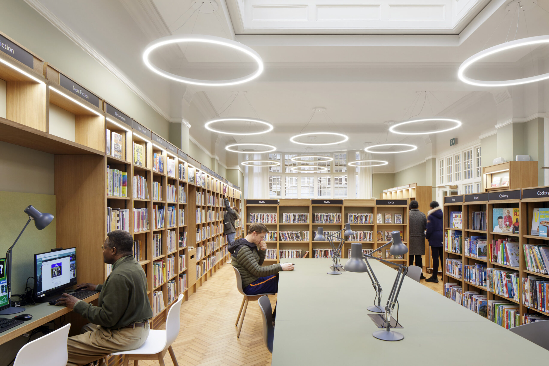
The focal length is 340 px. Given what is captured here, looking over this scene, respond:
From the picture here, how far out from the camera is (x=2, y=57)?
75.1 inches

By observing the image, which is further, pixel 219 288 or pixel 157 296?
pixel 219 288

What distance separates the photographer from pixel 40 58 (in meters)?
2.24

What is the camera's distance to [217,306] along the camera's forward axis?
545 cm

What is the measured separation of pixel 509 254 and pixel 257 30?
4.94 meters

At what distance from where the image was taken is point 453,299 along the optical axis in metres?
5.11

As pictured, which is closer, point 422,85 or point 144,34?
point 144,34

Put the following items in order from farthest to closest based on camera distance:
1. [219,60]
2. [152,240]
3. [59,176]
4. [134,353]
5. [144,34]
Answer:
1. [219,60]
2. [144,34]
3. [152,240]
4. [59,176]
5. [134,353]

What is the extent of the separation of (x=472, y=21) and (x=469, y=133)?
14.9 ft

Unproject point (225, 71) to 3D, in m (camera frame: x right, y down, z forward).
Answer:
(-1.02, -2.31, 6.96)

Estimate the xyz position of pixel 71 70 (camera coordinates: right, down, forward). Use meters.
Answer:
(-2.06, -1.14, 3.43)

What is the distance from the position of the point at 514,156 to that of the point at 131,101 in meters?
7.17

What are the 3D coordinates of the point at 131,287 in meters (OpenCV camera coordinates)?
(-1.04, 0.76, 2.46)

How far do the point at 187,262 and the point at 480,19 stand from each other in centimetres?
606

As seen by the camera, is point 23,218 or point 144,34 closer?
point 23,218

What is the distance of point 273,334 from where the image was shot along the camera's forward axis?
2.50m

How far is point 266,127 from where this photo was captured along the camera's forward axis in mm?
8297

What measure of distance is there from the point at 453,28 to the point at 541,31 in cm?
133

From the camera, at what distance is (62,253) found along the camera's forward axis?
8.85 feet

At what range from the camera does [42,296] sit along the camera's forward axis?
2.46 metres

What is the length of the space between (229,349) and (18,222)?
241cm

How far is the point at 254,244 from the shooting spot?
4.17 metres

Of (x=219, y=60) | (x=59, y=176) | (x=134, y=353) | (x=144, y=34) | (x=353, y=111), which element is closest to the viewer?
(x=134, y=353)
